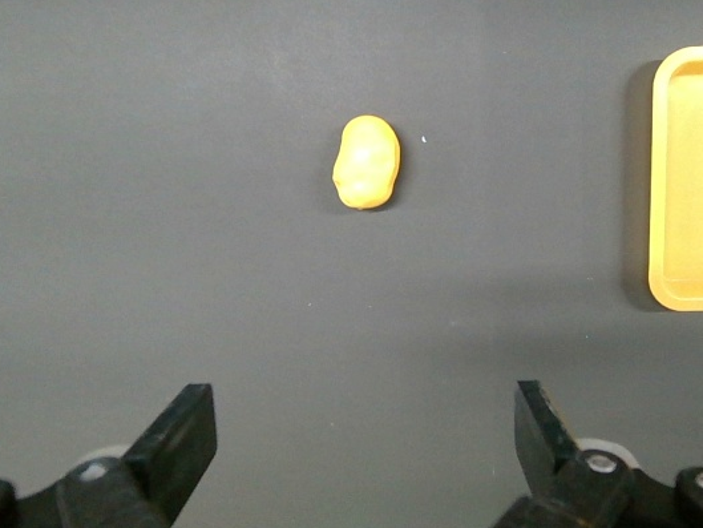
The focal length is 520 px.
Question: If you stretched a string from the tray at pixel (663, 181) straight to the potato at pixel (366, 162), how long would it be? A rough figure will do. Reply in plain English.
Answer: The vector from the tray to the potato has a length of 30 centimeters.

Question: What size is the potato along its longest edge? A rough figure will do. Reply in plain English.
Answer: The longest side of the potato is approximately 9 centimeters.

Question: Give me the width of the potato, please. A rough figure will do. Reply in plain English.
Answer: The potato measures 6 centimeters across.

